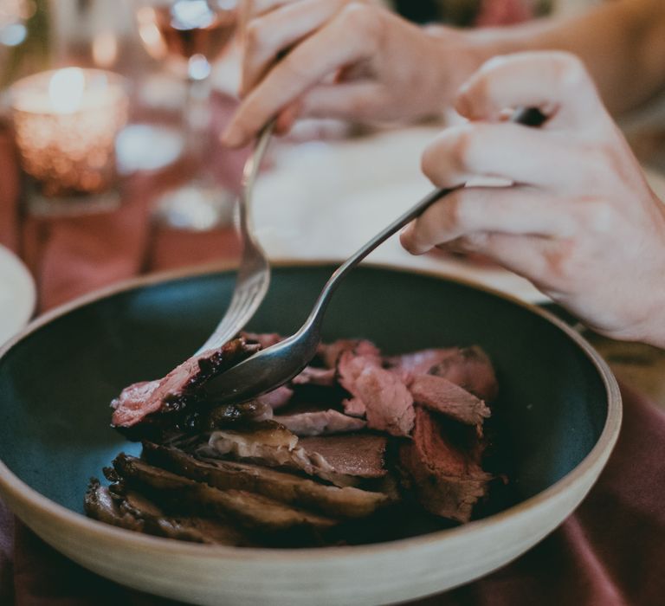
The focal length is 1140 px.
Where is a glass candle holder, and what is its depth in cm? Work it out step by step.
Position in the image: (68, 132)
Edges: (68, 204), (72, 67)
Apparent size = √((72 − 68)² + (204 − 67)²) = 137 px
True size ≈ 9.0 cm
Distance = focal length × true size ÷ apparent size = 1140 × 9.0 ÷ 137 = 74.9 cm
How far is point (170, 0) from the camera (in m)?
0.73
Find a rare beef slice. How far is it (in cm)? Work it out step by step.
Position in the image: (442, 469)
Edges: (416, 407), (470, 517)
Apparent size = √((470 − 416)² + (517 − 407)²) = 123 px
True size ≈ 4.7 cm
Distance = focal length × true size ÷ apparent size = 1140 × 4.7 ÷ 123 = 43.6 cm
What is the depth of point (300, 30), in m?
0.59
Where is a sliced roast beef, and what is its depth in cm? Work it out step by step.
Position in the image: (267, 483)
Edges: (143, 454), (385, 504)
Apparent size = √((385 − 143)² + (504 − 454)²) = 247 px
True size ≈ 9.0 cm
Distance = focal length × true size ÷ apparent size = 1140 × 9.0 ÷ 247 = 41.5 cm
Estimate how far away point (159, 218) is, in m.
0.74
